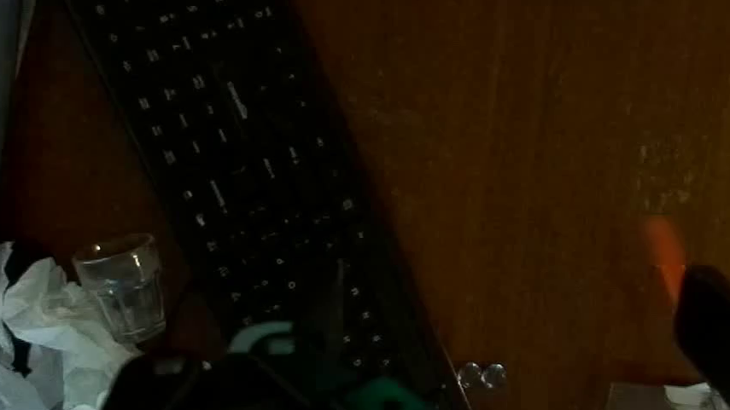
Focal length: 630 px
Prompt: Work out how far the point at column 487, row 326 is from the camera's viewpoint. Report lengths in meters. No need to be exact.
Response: About 0.48 meters.

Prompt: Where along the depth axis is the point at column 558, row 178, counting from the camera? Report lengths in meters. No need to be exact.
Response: About 0.48 meters.

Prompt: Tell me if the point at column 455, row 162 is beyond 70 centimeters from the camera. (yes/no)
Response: No.

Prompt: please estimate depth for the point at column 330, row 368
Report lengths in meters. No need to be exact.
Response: About 0.11 meters.

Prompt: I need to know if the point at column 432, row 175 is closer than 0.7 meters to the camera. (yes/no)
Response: Yes.

